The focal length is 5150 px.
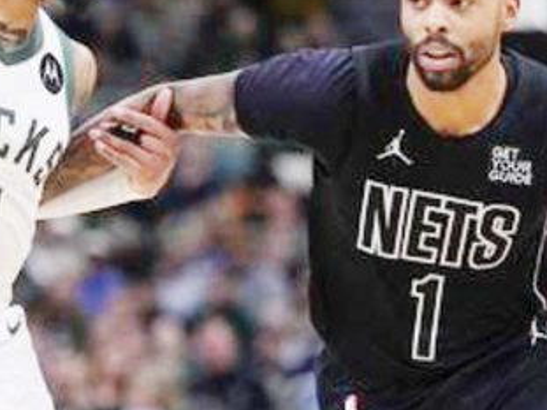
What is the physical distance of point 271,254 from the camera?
32098 millimetres

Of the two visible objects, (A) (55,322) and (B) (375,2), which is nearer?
(A) (55,322)

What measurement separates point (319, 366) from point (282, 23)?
27.2 meters

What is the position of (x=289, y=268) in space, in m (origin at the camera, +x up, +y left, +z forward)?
(-0.39, -0.10, 32.13)

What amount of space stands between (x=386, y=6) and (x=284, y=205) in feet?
23.7

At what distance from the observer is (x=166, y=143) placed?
13403mm

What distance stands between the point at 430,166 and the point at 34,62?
3.32ft

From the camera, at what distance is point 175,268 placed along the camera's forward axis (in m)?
32.7

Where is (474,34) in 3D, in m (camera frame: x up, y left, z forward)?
(0.41, -0.49, 12.47)

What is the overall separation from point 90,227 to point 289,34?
4604 millimetres

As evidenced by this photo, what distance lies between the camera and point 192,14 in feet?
131

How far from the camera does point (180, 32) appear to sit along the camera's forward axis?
129ft

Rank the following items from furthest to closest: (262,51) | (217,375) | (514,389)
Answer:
(262,51), (217,375), (514,389)

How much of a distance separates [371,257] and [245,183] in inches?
839

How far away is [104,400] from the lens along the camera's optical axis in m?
28.3

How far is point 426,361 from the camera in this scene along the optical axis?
1286 centimetres

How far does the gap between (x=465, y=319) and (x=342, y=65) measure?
2.42 feet

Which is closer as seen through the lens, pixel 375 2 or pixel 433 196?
pixel 433 196

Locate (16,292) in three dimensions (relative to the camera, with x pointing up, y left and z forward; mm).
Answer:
(-553, 1615, 32395)

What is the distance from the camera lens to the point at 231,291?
30.9 meters

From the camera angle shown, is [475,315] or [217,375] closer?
[475,315]

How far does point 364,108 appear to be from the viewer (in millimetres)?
12877

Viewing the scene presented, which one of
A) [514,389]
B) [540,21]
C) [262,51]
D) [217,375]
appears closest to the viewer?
[514,389]
